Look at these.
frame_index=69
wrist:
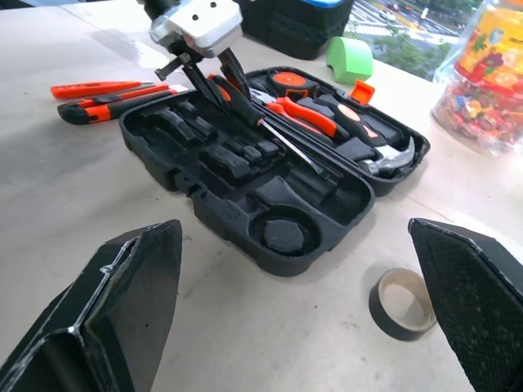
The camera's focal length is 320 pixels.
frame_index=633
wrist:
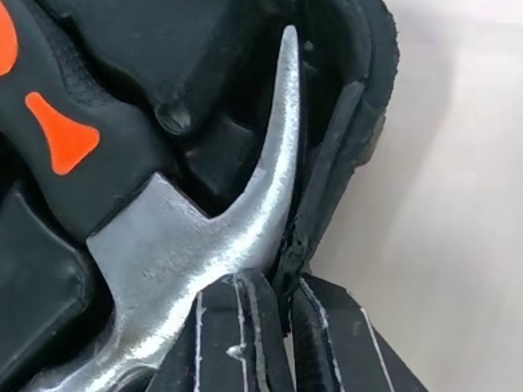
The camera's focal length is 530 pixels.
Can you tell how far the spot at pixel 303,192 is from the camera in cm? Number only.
10.0
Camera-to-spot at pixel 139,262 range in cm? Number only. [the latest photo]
10.5
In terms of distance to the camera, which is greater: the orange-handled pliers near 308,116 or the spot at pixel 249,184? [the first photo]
orange-handled pliers near 308,116
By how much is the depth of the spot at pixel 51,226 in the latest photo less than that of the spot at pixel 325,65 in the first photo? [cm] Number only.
46.1
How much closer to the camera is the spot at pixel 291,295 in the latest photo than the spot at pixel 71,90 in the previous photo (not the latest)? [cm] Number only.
27.6
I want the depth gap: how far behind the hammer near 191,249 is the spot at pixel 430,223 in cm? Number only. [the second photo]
2.7
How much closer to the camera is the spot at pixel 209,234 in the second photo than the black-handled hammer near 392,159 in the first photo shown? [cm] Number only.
25.3
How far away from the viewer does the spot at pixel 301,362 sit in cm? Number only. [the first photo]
20.9
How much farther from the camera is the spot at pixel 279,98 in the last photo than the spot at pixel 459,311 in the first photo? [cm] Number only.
2.7
